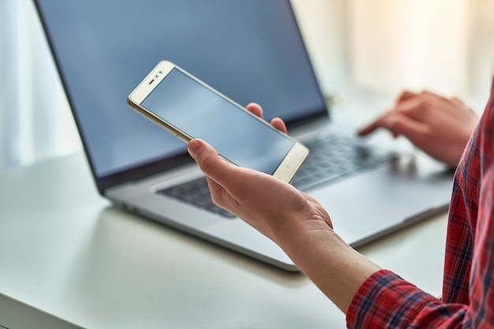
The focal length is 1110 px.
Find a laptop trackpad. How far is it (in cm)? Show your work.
Location: (383, 198)
Edges: (328, 212), (451, 181)
Span in pixels = √((451 − 328)² + (212 − 181)²) = 127 px
Real span ≈ 11.3 cm
Distance from the camera = focal length × real span / span in pixels = 1110 × 11.3 / 127 = 98.8 cm
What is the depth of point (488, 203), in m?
0.703
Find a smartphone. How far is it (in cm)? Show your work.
Location: (215, 122)
Edges: (141, 83), (299, 166)
Span in pixels = √((299 − 141)² + (166 − 83)²) = 178 px
Real span ≈ 14.6 cm
Distance from the camera = focal length × real span / span in pixels = 1110 × 14.6 / 178 = 91.0 cm
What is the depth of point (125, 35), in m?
1.030
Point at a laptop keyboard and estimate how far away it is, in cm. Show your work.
Location: (310, 173)
Edges: (156, 192), (391, 154)
Span in pixels = √((391 − 156)² + (192 − 154)²) = 238 px
Real span ≈ 22.8 cm
Distance from the camera = focal length × real span / span in pixels = 1110 × 22.8 / 238 = 106.3 cm
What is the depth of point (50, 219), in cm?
97.8
